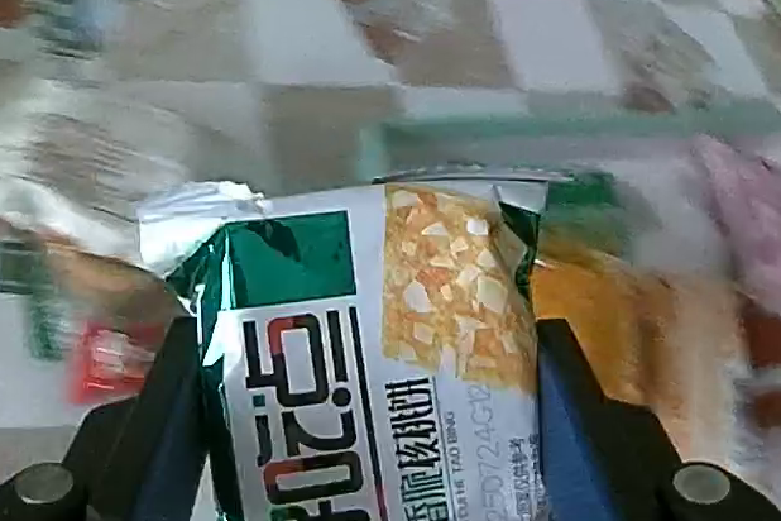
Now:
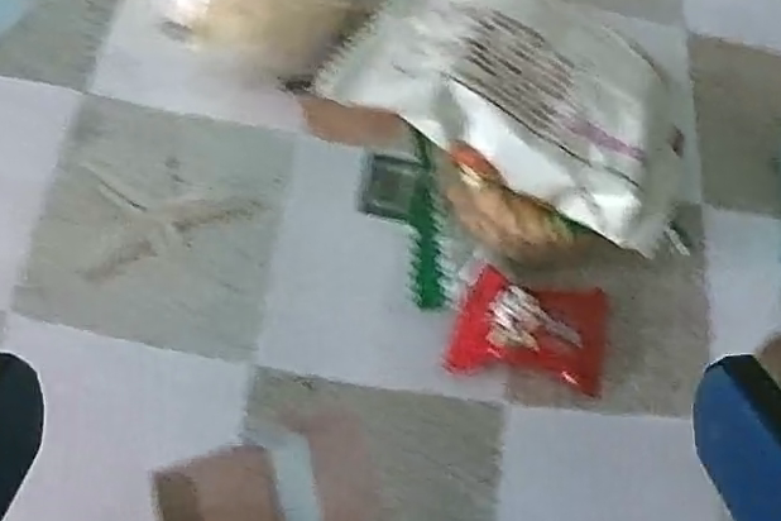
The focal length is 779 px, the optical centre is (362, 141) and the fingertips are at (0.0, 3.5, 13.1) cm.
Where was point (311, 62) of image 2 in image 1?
out of view
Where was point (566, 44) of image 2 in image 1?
[116, 128]
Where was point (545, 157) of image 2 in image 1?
[102, 224]
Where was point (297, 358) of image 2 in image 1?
out of view
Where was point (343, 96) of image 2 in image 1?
out of view
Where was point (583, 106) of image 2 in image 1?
[132, 177]
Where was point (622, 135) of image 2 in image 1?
[166, 195]
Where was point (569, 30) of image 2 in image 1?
[118, 116]
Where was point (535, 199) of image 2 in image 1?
[108, 258]
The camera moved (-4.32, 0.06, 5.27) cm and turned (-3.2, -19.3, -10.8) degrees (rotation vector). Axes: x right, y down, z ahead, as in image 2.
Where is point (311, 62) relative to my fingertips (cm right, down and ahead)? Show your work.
In image 1: out of view, so can't triangulate
Estimated depth ≈ 21.0 cm
Right of the camera = (x − centre x) × depth / focal length = (311 − 362) × 21.0 / 779 = -1.4 cm
Down from the camera = (y − centre y) × depth / focal length = (62 − 141) × 21.0 / 779 = -2.1 cm
Offset = (right, down, depth) − fingertips = (-1.4, -2.1, 21.0) − (0.0, 3.5, 13.1) = (-1.4, -5.6, 7.9) cm
Between the fingers? no
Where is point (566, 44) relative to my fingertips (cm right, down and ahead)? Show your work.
In image 1: (116, 128)
Lens distortion: too large to triangulate
Estimated depth ≈ 18.9 cm
Right of the camera ≈ 5.1 cm
Down from the camera ≈ -2.4 cm
Offset = (right, down, depth) − fingertips = (5.1, -2.4, 18.9) − (0.0, 3.5, 13.1) = (5.1, -5.9, 5.8) cm
Between the fingers? no
